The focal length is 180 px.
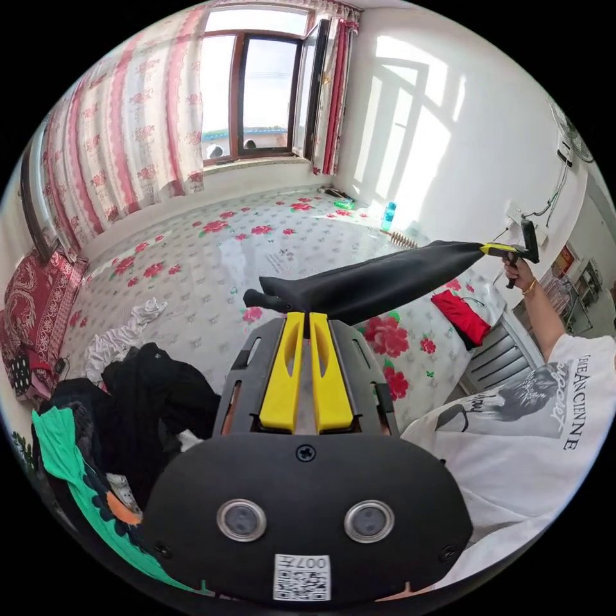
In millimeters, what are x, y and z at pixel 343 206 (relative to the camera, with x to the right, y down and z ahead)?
(291, -899, 1365)

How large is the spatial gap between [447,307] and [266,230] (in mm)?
1094

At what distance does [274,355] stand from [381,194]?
1.656 meters

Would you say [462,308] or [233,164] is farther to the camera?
[233,164]

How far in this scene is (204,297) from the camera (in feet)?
2.229

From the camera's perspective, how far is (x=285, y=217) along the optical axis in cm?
116.6

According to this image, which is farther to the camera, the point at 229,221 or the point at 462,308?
the point at 229,221

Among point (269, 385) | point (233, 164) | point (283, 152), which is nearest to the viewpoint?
point (269, 385)

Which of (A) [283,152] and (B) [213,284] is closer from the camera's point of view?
(B) [213,284]

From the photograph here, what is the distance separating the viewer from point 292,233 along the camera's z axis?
1030 millimetres

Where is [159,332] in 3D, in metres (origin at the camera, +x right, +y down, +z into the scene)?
(-0.589, 0.075, 0.560)

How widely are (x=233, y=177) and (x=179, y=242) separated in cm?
69.3

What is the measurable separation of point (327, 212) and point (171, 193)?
1.203m

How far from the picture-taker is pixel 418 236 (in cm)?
111.9

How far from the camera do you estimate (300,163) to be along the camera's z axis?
4.217 ft

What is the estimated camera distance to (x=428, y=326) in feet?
2.234

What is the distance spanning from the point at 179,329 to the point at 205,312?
123mm

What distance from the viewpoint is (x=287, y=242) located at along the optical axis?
3.153 feet

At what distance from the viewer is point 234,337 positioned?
1.914ft

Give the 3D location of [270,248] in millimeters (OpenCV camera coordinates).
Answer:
(-208, -343, 915)

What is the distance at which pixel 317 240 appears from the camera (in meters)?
1.001

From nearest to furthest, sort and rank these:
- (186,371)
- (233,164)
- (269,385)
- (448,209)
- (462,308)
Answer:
(269,385), (186,371), (462,308), (448,209), (233,164)

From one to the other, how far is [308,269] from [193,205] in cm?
116.4
